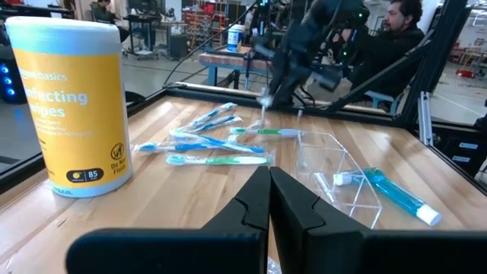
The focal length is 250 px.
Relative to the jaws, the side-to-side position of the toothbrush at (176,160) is 0.117 metres left.
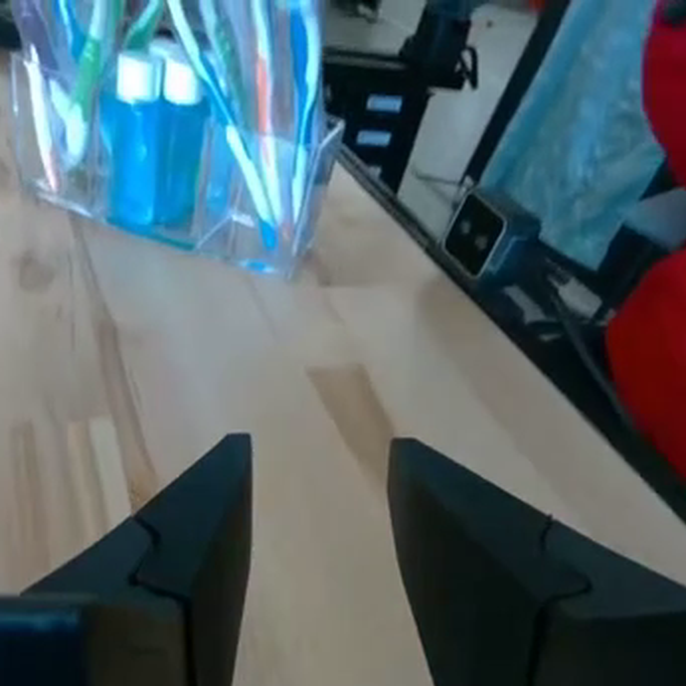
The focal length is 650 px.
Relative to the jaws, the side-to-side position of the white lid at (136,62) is 0.076 metres left.
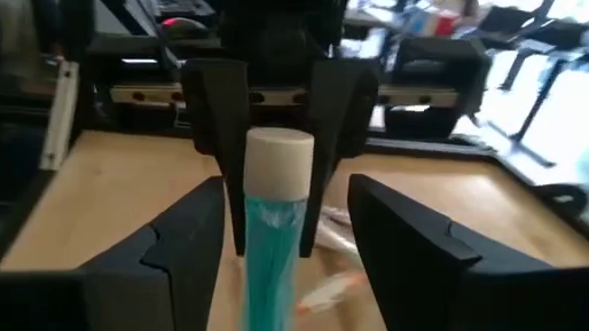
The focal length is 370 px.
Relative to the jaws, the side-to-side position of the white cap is 0.004 metres left.
